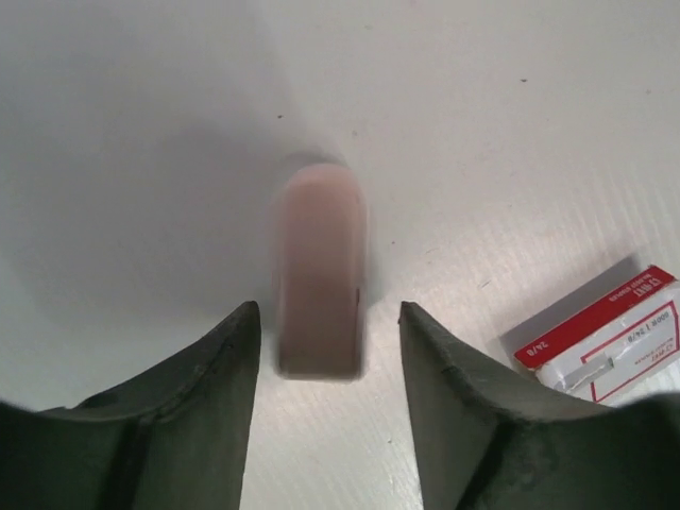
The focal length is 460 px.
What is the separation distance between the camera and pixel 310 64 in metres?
0.142

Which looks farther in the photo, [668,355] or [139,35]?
[668,355]

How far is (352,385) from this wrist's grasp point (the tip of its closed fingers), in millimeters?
36

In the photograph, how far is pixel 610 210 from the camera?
177 mm

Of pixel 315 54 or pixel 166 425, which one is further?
pixel 315 54

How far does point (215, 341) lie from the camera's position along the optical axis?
0.348 ft

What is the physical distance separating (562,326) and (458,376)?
0.108 m

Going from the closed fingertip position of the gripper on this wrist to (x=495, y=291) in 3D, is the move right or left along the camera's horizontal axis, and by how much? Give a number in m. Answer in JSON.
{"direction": "right", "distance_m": 0.062}

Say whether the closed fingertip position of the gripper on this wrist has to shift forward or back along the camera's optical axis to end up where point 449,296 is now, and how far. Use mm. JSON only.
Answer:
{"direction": "forward", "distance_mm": 20}

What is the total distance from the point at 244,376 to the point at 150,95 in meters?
0.086

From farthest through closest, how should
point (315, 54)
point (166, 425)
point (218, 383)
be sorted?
1. point (315, 54)
2. point (218, 383)
3. point (166, 425)

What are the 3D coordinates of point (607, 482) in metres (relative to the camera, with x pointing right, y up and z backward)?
(0.024, -0.021, -0.041)

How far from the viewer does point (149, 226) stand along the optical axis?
0.142 meters

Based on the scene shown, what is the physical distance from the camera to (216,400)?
0.089 meters

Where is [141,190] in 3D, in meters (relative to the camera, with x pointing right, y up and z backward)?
(-0.061, 0.020, -0.139)

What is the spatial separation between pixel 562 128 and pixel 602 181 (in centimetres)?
2.8

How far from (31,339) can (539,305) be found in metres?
0.178

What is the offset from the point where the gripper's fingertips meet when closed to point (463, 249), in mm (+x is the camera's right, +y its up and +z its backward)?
(48, 21, -17)

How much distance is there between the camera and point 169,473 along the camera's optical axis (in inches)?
2.54

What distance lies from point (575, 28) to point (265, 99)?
0.110m

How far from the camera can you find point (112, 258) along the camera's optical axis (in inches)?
5.57

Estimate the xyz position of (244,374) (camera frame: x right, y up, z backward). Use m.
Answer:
(-0.024, -0.030, -0.115)

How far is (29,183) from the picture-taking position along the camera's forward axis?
13.2 cm

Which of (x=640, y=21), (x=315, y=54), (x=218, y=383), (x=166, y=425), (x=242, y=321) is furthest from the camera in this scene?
(x=640, y=21)

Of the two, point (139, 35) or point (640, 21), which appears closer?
point (139, 35)

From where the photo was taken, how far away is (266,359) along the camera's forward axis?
0.522 feet

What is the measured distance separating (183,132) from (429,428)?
0.108m
